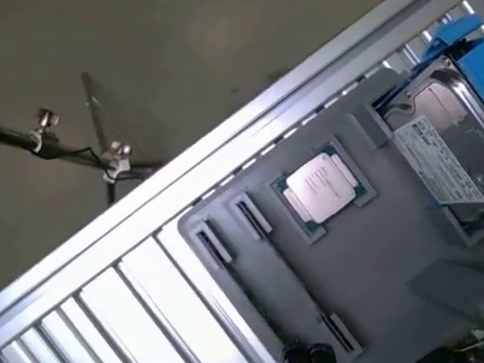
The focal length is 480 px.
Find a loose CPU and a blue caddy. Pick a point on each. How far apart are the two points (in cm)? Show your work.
Loose CPU: at (320, 189), depth ≈ 34.8 cm
Blue caddy: at (471, 155), depth ≈ 24.7 cm
Offset across the image ≈ 6.8 cm
Depth offset = 34.8 − 24.7 = 10.1 cm
Distance = √(offset across the image² + depth offset²) = √(6.8² + 10.1²) = 12.2 cm
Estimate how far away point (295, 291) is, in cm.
36.0
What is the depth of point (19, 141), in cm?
49.9
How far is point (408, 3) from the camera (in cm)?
37.0
